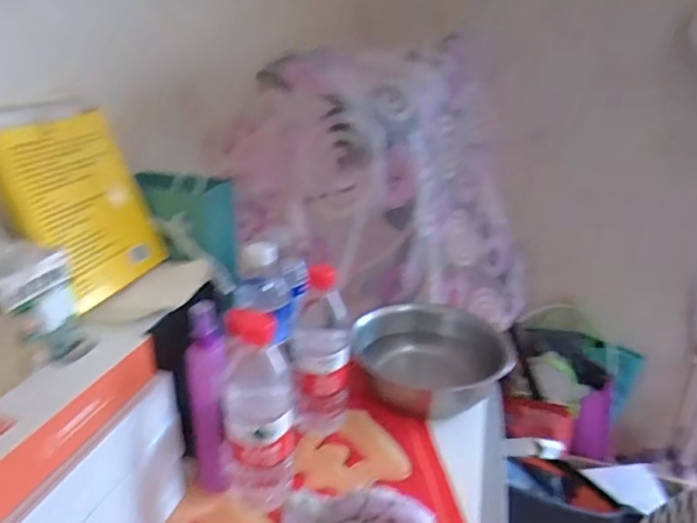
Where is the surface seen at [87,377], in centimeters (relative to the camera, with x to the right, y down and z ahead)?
(-20.9, 9.3, 41.1)

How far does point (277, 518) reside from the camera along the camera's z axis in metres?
0.521

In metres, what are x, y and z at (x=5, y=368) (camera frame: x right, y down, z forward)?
(-0.260, 0.081, 0.385)

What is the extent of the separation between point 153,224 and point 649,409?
1654mm

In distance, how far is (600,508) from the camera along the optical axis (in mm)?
1053

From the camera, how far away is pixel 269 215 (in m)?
0.695

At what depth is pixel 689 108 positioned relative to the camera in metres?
1.151

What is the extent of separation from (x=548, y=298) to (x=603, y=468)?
18.31 inches

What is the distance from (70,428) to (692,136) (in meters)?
1.310

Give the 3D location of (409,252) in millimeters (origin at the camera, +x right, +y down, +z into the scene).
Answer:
(85, -13, 757)

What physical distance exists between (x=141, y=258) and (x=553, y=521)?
903 mm

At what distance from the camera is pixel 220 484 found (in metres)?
0.540

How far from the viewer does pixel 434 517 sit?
1.715ft

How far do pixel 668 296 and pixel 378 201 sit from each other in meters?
1.270

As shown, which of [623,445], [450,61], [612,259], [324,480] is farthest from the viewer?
[623,445]

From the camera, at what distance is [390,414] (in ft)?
2.135

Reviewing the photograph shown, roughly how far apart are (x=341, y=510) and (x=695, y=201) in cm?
130.0

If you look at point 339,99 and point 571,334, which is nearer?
point 339,99

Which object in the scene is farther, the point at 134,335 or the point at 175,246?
the point at 175,246

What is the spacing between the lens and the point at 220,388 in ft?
1.685

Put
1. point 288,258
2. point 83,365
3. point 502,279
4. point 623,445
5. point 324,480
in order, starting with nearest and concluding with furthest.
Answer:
point 83,365 < point 324,480 < point 288,258 < point 502,279 < point 623,445

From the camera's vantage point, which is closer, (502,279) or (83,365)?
(83,365)

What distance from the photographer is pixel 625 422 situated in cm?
171.2
